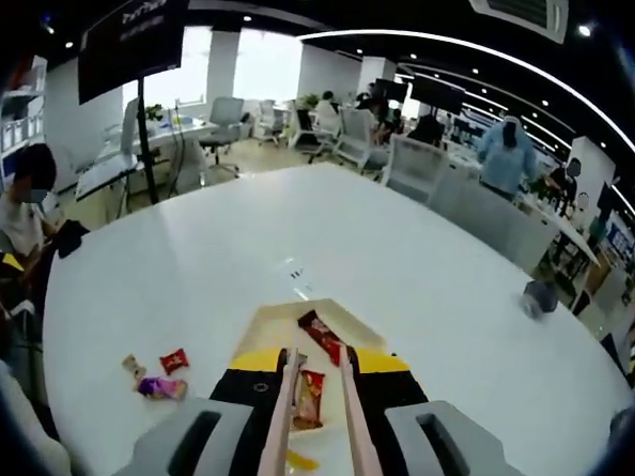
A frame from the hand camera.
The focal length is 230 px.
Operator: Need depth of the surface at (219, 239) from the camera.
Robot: 18.9 in
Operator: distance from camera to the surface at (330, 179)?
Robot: 33.6 in
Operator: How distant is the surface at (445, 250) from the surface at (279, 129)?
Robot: 172.3 in
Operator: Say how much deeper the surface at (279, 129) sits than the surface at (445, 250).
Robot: 141.8 in
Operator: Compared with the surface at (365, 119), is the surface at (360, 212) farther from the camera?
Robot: No
